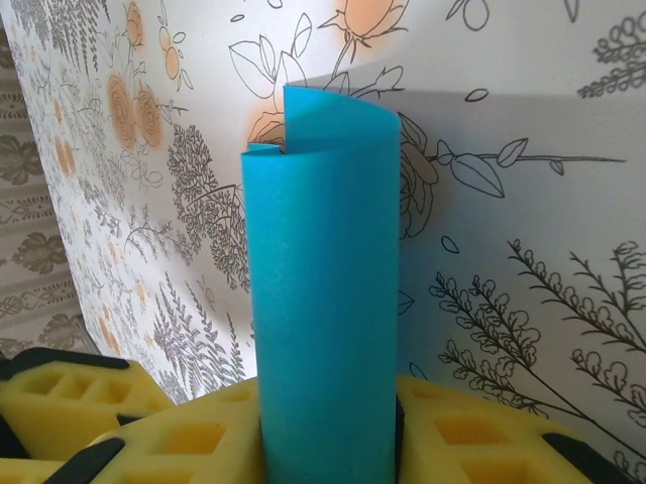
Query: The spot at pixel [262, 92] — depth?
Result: 11.8 cm
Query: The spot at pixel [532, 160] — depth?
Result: 6.7 cm
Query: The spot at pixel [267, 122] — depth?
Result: 12.0 cm
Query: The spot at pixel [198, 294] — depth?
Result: 20.1 cm
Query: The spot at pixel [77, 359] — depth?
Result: 14.4 cm
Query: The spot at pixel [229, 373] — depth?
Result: 19.7 cm
